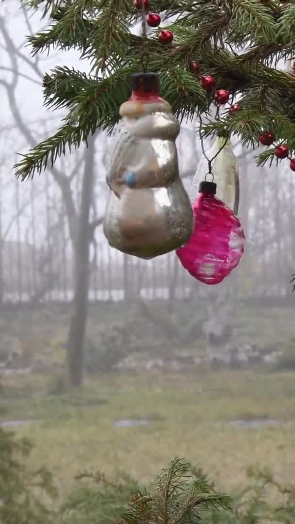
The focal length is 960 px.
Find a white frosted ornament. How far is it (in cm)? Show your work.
Location: (147, 178)
Opposite edges: (145, 73), (147, 256)
Span in the image = sqrt((147 - 145)^2 + (256 - 73)^2) = 183 px
True span: about 9.8 cm
Depth = focal length * true span / span in the image = 960 * 9.8 / 183 = 51.4 cm
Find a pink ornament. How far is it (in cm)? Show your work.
Location: (212, 239)
Opposite edges: (210, 283), (215, 184)
Span in the image = sqrt((215 - 210)^2 + (283 - 184)^2) = 99 px
True span: about 6.2 cm
Depth = focal length * true span / span in the image = 960 * 6.2 / 99 = 60.1 cm
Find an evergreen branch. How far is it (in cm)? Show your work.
Location: (86, 119)
Opposite edges: (20, 176), (132, 72)
Span in the image = sqrt((132 - 20)^2 + (176 - 72)^2) = 153 px
True span: about 8.9 cm
Depth = focal length * true span / span in the image = 960 * 8.9 / 153 = 55.8 cm
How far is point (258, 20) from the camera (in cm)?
55.1
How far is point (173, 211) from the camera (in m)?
0.511
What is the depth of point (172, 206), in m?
0.512
